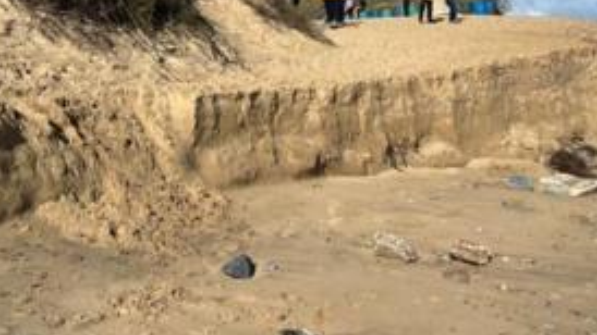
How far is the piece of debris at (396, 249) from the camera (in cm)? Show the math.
Endpoints: (373, 242), (418, 254)
Real size ≈ 37.1 cm
Size in the image = sqrt((418 - 373)^2 + (254 - 242)^2) = 47 px
Focal length ≈ 1000 px
Distance = focal length * real size / size in the image = 1000 * 37.1 / 47 = 789.4 cm
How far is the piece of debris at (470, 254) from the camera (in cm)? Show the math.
Endpoints: (449, 248), (493, 259)
Real size ≈ 35.5 cm
Size in the image = sqrt((493 - 449)^2 + (259 - 248)^2) = 45 px
Distance = focal length * real size / size in the image = 1000 * 35.5 / 45 = 788.9 cm
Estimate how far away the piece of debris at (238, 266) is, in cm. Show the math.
Endpoints: (221, 267), (256, 267)
Real size ≈ 24.2 cm
Size in the image = 256 - 221 = 35 px
Distance = focal length * real size / size in the image = 1000 * 24.2 / 35 = 691.4 cm
